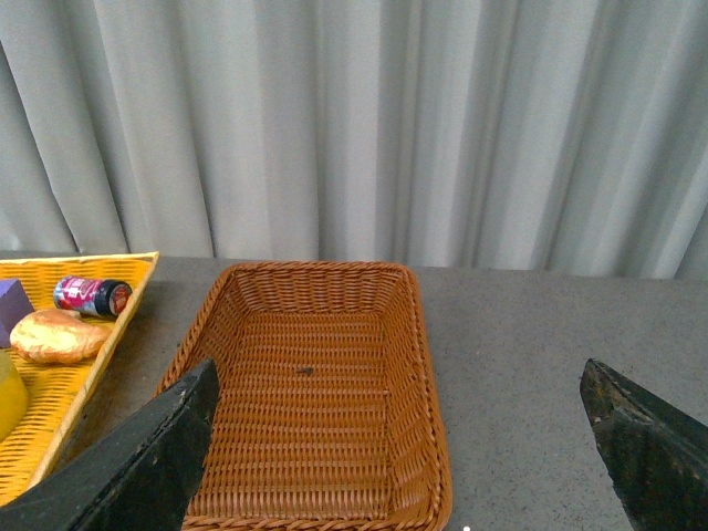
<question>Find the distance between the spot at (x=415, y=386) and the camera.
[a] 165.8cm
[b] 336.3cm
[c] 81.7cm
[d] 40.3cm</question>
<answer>d</answer>
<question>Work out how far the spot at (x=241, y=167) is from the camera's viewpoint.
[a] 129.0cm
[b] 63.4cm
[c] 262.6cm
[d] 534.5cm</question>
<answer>b</answer>
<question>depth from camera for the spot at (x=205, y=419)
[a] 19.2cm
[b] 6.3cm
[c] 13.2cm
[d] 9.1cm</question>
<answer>d</answer>
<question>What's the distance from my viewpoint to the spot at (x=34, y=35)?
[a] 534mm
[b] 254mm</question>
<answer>a</answer>
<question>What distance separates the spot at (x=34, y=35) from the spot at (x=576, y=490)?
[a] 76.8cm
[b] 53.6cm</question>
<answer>a</answer>
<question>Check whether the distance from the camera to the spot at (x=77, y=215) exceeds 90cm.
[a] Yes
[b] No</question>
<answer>b</answer>
